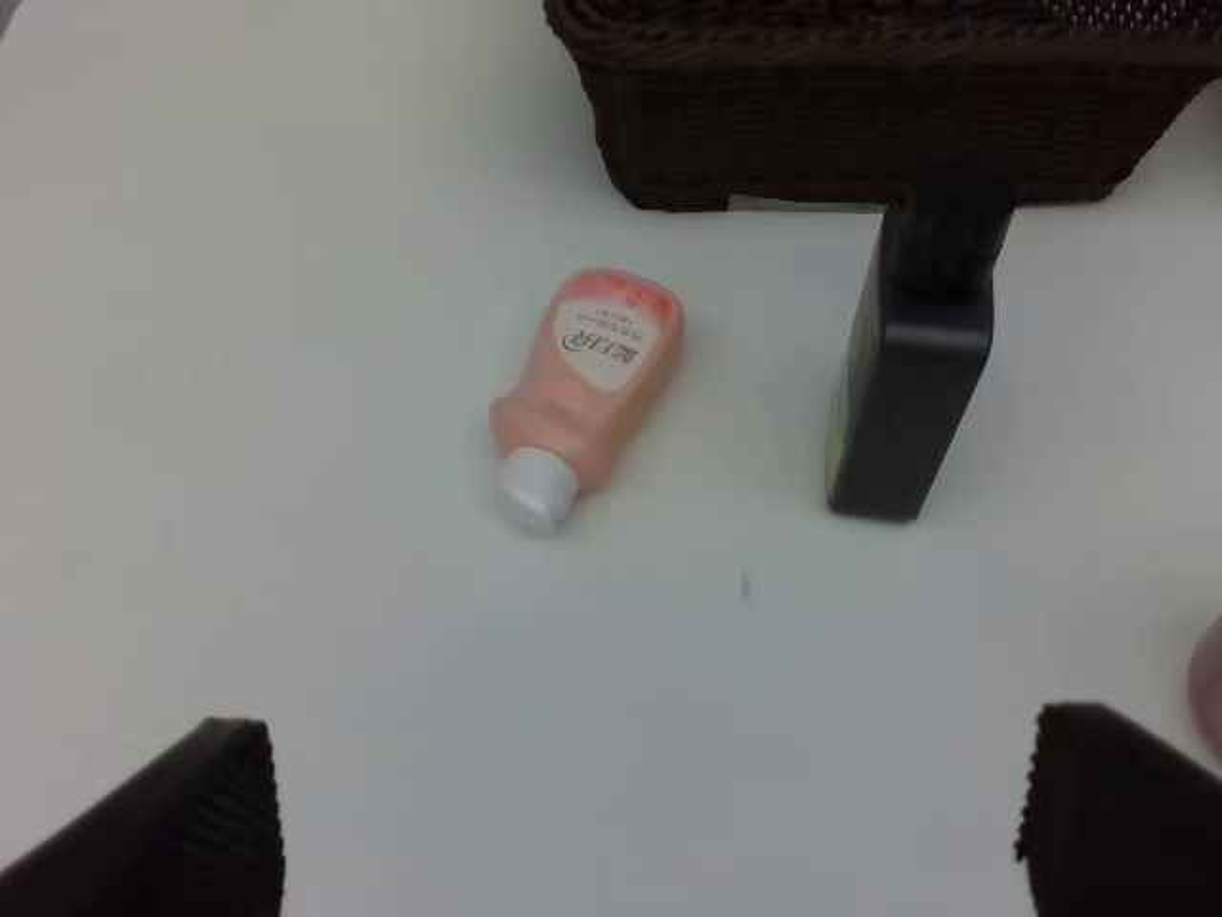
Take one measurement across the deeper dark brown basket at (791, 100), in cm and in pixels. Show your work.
True size ≈ 24.4 cm
Opposite edges: (592, 105), (1184, 105)
Size in pixels = 1184 - 592 = 592 px
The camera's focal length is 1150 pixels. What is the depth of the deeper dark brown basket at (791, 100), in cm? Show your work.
Distance from the camera = focal length · true size / size in pixels = 1150 · 24.4 / 592 = 47.4 cm
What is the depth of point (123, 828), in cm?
9.5
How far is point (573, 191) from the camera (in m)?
0.533
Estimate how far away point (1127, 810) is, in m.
0.101
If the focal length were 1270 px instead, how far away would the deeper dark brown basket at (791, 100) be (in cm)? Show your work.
Distance from the camera = focal length · true size / size in pixels = 1270 · 24.4 / 592 = 52.3 cm
